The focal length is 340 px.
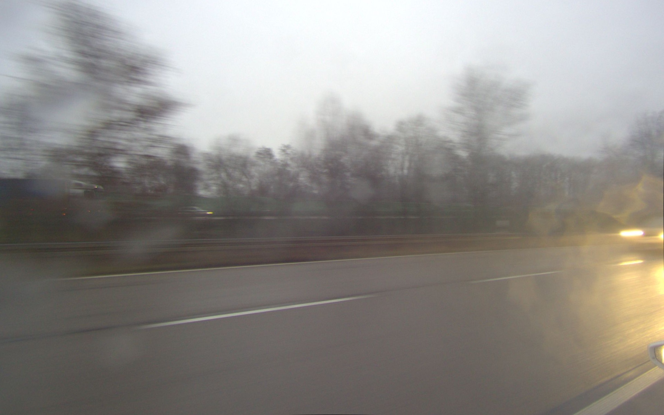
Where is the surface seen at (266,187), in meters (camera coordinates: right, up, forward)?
(-6.01, 1.93, 30.24)

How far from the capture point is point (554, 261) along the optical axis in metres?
10.1

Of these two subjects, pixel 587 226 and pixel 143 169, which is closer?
pixel 143 169

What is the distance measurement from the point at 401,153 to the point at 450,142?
12.5m

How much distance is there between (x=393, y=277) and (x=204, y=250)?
5.35m

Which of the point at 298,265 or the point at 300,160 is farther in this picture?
the point at 300,160

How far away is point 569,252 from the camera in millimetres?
12751

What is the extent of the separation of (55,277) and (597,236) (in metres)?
24.3

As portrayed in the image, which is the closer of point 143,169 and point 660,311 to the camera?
point 660,311

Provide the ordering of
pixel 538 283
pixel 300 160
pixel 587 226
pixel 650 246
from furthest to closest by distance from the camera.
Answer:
pixel 300 160 → pixel 587 226 → pixel 650 246 → pixel 538 283

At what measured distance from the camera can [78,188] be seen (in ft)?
38.1

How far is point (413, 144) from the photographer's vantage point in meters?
34.7

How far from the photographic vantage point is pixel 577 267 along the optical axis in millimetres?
9362

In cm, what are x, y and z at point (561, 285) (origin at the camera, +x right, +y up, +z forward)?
(465, -148, 697)

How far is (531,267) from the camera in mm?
9134

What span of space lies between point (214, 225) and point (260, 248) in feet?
78.2

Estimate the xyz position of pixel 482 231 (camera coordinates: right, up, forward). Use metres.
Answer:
(6.53, -0.91, 14.97)

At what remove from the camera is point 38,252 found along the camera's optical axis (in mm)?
7585

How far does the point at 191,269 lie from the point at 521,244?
13.4 metres

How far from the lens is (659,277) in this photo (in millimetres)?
7974

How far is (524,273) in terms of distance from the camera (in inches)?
322

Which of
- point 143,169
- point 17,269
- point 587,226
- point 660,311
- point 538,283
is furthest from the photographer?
point 587,226

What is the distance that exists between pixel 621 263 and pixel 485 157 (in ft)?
36.3
